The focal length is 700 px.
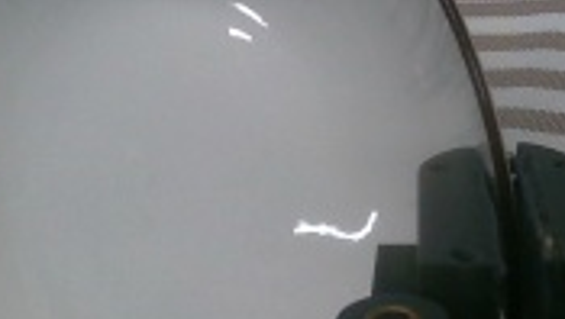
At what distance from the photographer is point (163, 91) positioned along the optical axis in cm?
17.5

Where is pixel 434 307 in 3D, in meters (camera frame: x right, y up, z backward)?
(0.015, -0.015, -0.070)

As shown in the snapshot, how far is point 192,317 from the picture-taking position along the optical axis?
178mm

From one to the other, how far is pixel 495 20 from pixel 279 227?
0.693ft

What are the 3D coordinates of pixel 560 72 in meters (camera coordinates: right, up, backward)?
(0.121, 0.038, -0.290)

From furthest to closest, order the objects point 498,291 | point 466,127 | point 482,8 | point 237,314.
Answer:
point 482,8
point 237,314
point 466,127
point 498,291

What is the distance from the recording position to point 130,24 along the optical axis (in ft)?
0.576

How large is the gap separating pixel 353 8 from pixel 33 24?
90 mm

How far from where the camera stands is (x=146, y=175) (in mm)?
181

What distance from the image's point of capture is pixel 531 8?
1.057ft

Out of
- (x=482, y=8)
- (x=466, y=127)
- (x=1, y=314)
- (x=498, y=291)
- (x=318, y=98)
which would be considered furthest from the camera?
(x=482, y=8)

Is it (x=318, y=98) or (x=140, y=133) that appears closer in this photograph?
(x=318, y=98)

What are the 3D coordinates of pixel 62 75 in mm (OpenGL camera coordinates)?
(-52, 21, -187)

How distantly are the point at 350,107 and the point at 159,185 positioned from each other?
0.058 metres

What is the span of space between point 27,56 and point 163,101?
0.125ft

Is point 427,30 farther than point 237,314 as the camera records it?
No

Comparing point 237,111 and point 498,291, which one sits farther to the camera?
point 237,111

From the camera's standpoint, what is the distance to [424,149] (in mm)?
131

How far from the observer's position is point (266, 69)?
0.519 ft

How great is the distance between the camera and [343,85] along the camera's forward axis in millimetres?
143

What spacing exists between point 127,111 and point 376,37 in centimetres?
7.4

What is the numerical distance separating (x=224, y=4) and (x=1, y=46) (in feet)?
0.207

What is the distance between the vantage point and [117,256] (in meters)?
0.188
